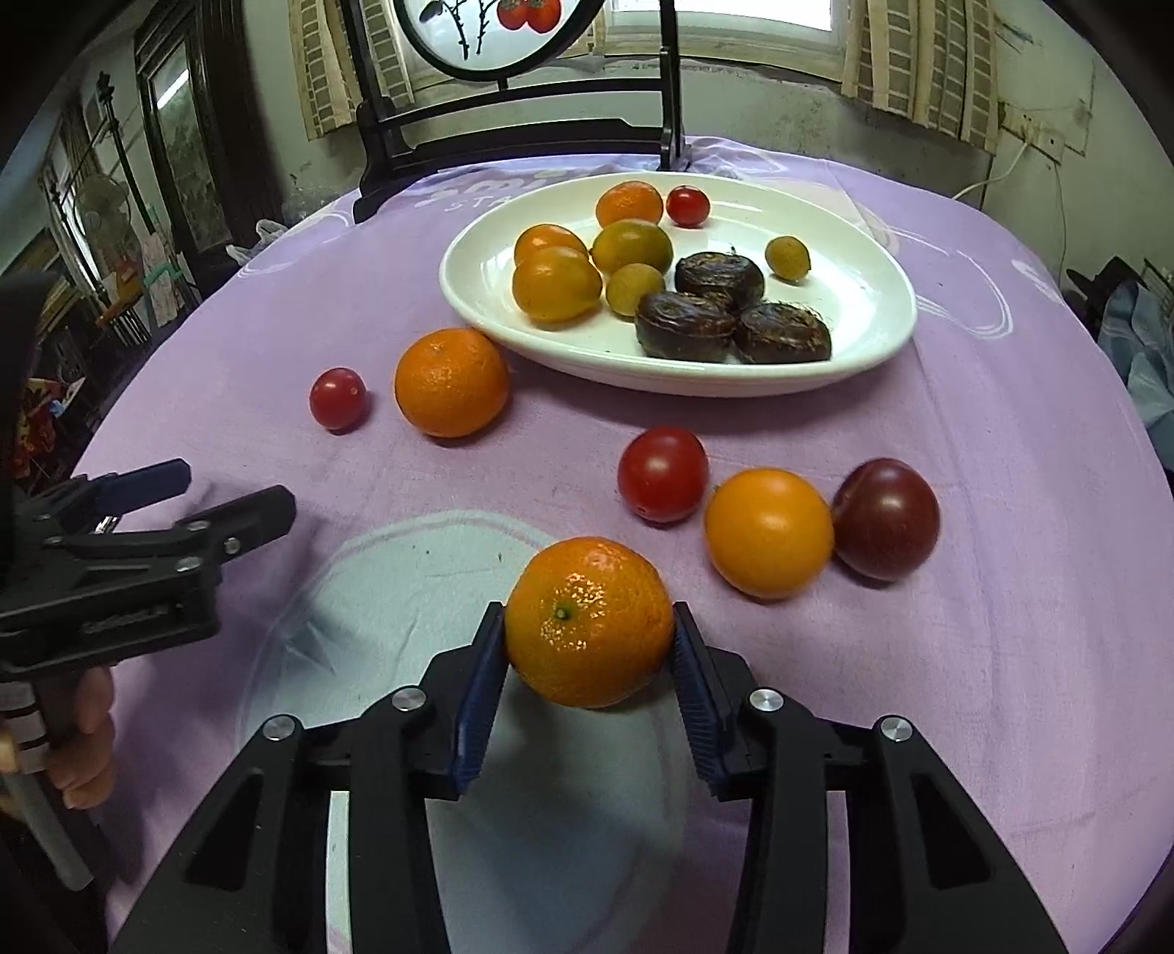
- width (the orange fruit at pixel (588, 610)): 4.0 cm
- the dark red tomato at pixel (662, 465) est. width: 2.8 cm
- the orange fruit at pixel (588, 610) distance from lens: 9.9 cm
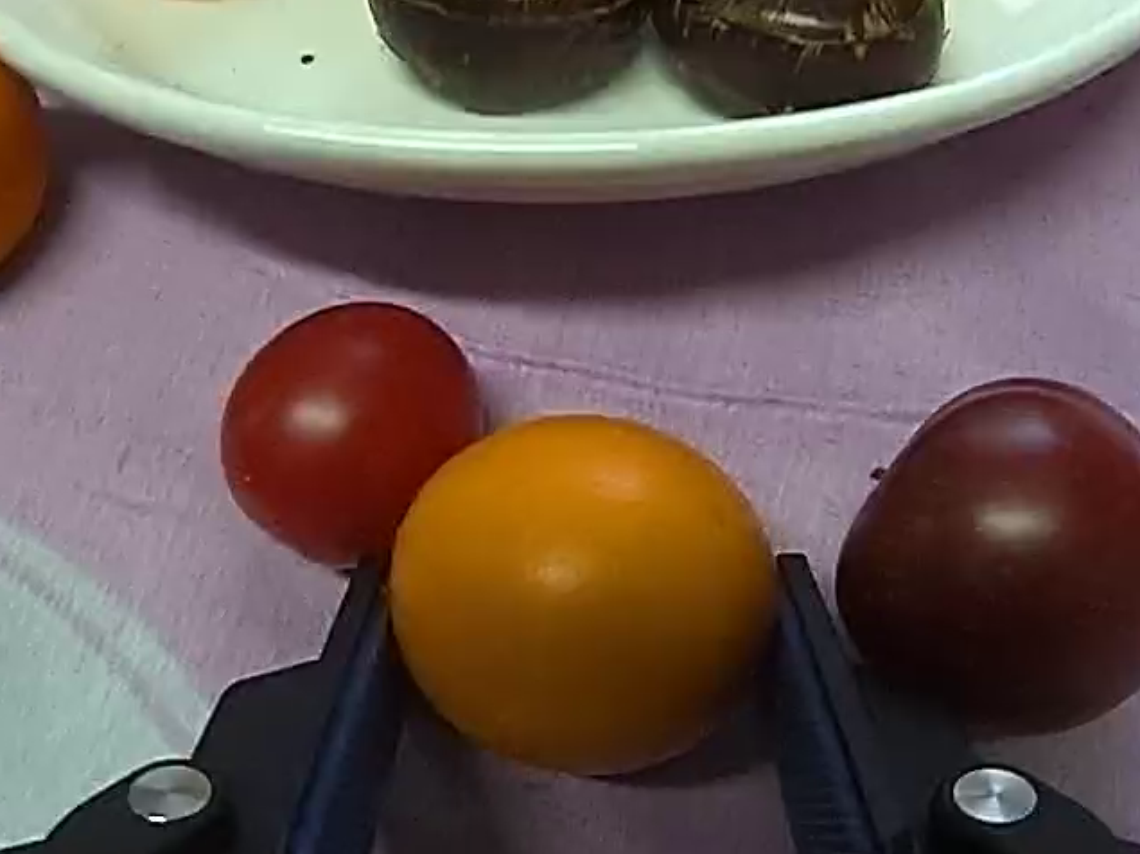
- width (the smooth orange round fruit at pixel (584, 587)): 3.7 cm
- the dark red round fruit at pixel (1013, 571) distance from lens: 9.6 cm
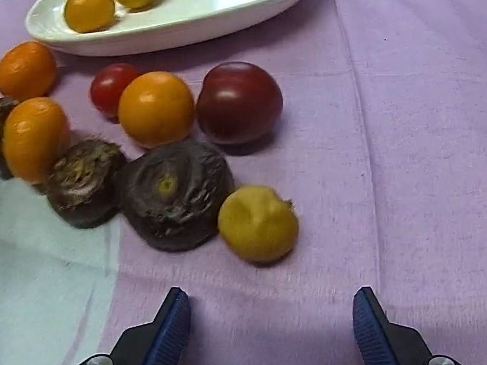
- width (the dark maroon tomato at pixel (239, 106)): 3.8 cm
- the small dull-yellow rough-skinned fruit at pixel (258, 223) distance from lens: 12.1 cm
